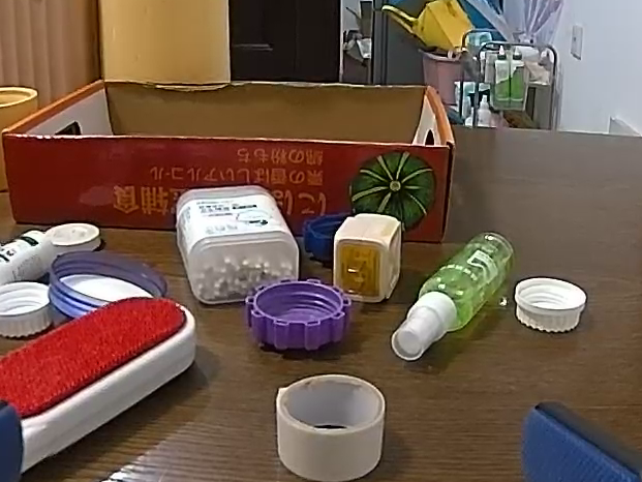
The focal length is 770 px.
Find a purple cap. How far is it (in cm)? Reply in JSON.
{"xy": [281, 312], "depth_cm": 40.7}
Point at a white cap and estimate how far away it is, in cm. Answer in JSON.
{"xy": [430, 318], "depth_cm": 37.9}
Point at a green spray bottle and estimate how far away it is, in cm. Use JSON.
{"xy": [470, 280], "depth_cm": 40.9}
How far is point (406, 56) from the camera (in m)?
3.201
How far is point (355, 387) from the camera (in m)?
0.318
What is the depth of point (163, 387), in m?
0.360
